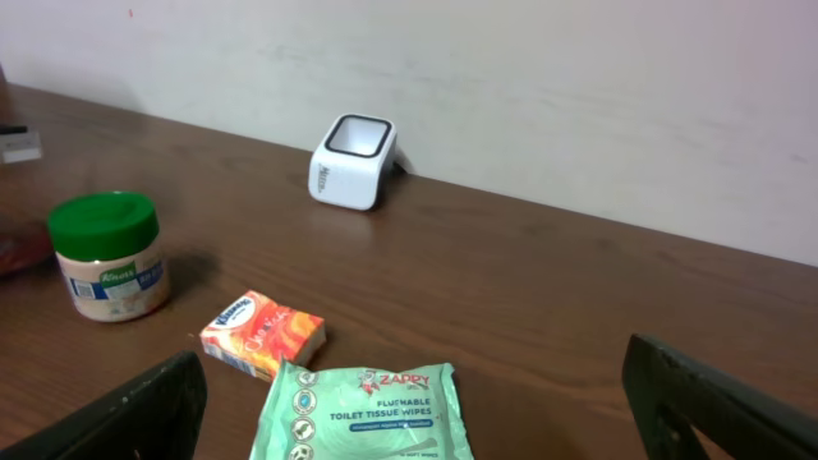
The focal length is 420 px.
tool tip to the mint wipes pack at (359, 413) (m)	0.166
